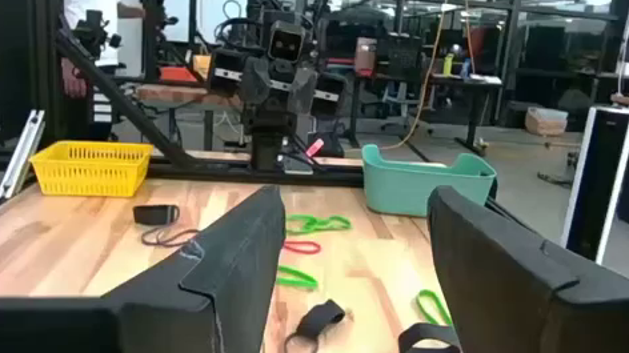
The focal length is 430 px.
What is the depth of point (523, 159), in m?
4.26
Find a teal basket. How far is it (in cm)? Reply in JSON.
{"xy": [401, 183], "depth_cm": 64.5}
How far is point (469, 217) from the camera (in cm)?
8.6
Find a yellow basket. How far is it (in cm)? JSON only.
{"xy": [79, 168], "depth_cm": 62.0}
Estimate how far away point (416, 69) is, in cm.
369.0
